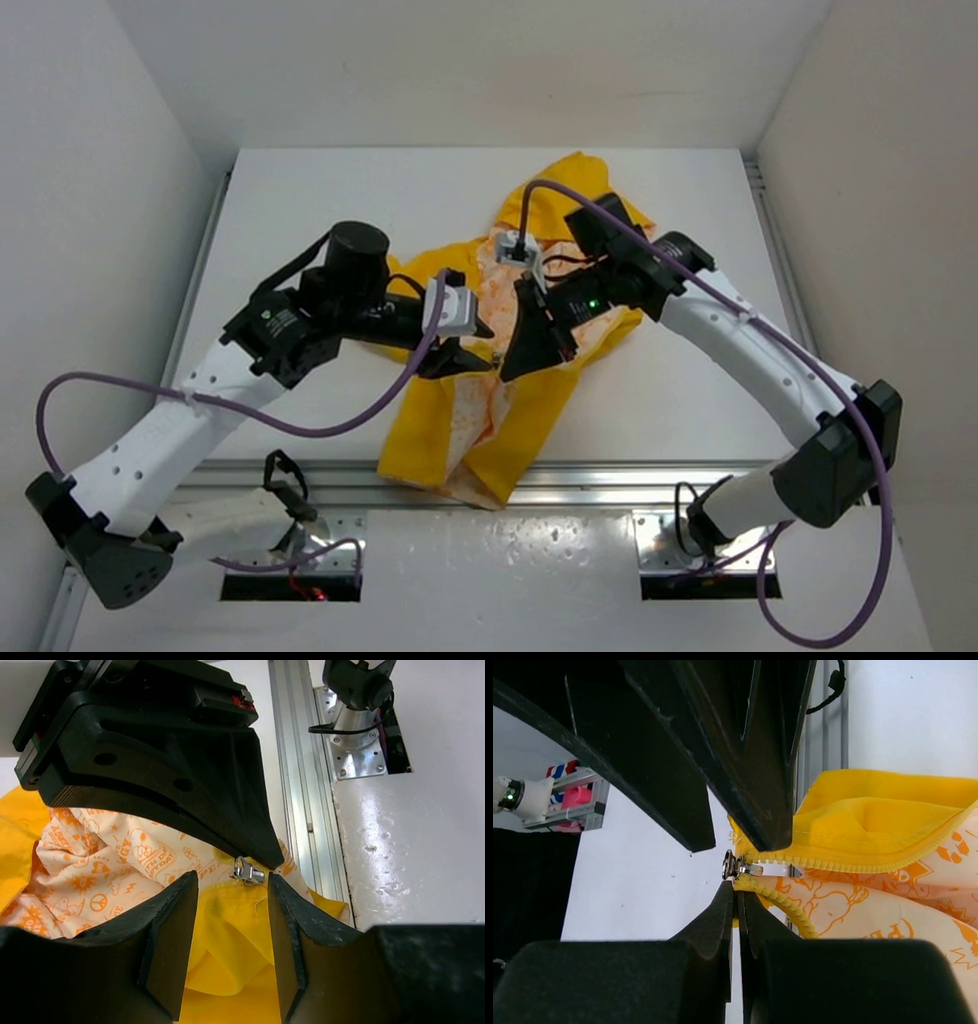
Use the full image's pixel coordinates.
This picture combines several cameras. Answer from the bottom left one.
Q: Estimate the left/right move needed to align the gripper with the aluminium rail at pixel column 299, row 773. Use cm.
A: 10.3 to the right
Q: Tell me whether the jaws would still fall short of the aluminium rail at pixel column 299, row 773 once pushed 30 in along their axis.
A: no
